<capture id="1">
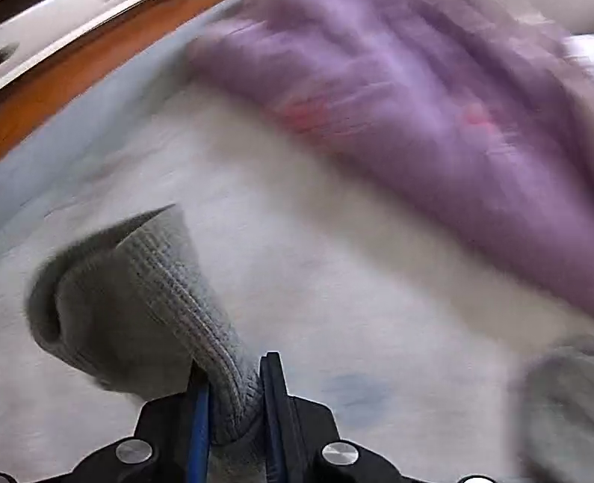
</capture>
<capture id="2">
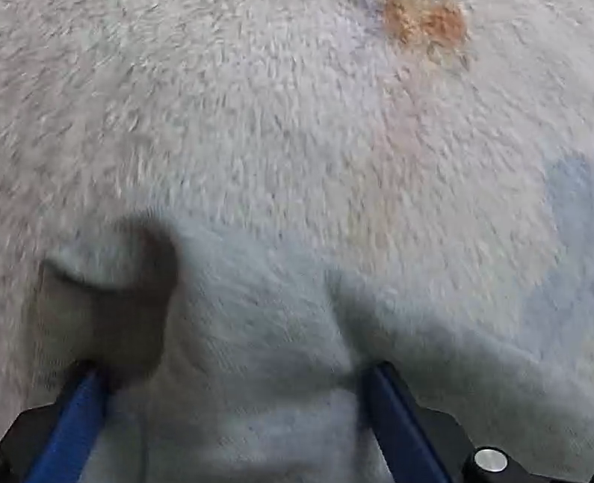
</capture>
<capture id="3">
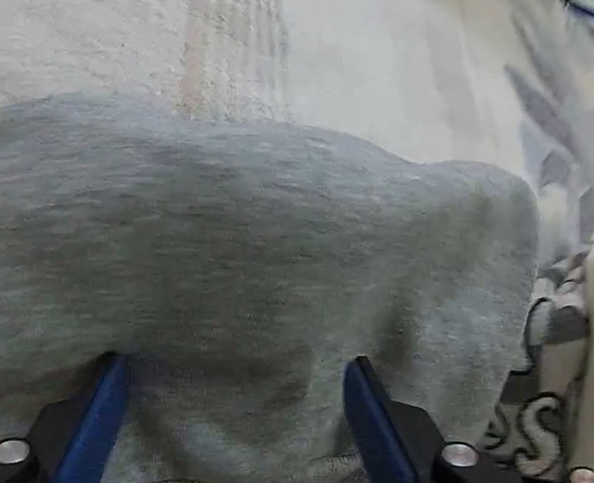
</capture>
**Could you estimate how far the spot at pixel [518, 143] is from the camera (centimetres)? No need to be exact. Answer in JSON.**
{"result_cm": 47}

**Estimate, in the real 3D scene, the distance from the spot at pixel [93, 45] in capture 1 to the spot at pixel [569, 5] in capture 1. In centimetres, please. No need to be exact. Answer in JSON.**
{"result_cm": 277}

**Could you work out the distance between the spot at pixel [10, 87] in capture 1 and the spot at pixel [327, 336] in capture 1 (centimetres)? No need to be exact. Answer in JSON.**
{"result_cm": 132}

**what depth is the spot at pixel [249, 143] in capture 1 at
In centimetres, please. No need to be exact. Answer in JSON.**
{"result_cm": 57}

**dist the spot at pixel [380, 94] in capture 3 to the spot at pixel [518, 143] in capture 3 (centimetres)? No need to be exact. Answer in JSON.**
{"result_cm": 23}

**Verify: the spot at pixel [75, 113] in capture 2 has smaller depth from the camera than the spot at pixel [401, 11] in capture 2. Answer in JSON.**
{"result": true}

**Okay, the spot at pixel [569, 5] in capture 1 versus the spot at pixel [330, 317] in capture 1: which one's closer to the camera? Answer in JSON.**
{"result": "spot at pixel [330, 317] in capture 1"}

